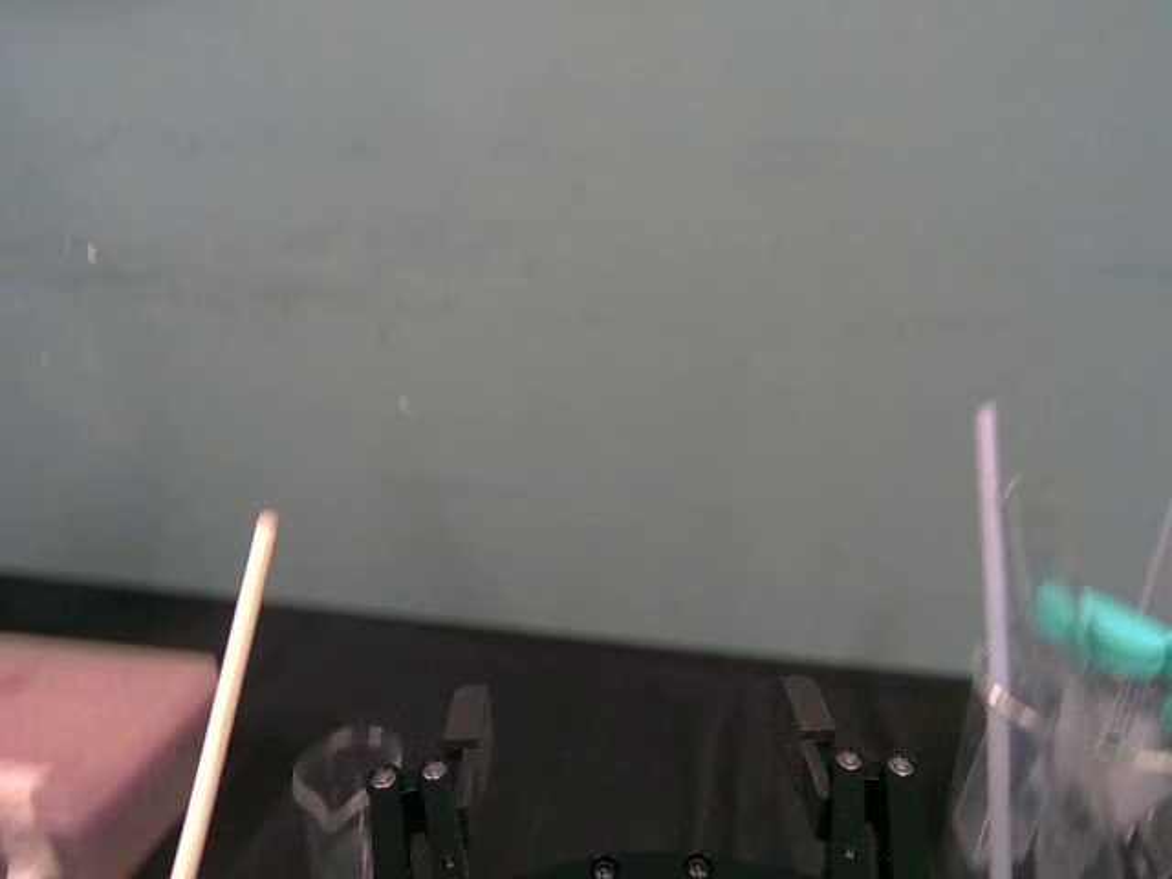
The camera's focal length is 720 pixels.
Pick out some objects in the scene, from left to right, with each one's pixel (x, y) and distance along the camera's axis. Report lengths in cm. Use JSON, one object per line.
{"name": "pink box", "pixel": [99, 744], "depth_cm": 27.2}
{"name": "clear plastic cup", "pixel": [330, 777], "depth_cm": 28.4}
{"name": "clear plastic cup", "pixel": [1064, 757], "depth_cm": 25.1}
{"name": "teal plastic object", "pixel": [1108, 634], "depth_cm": 23.5}

